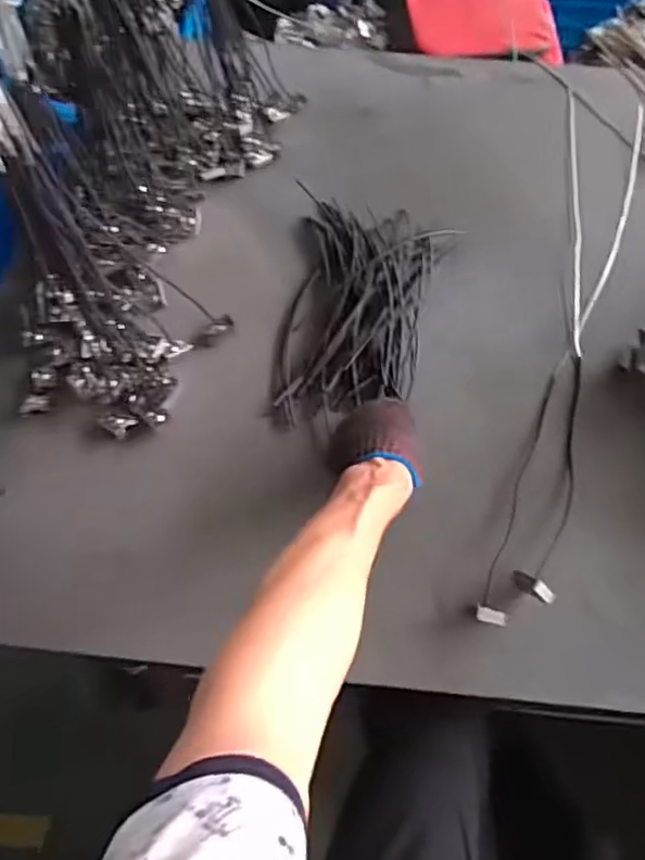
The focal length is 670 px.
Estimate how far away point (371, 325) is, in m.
0.81
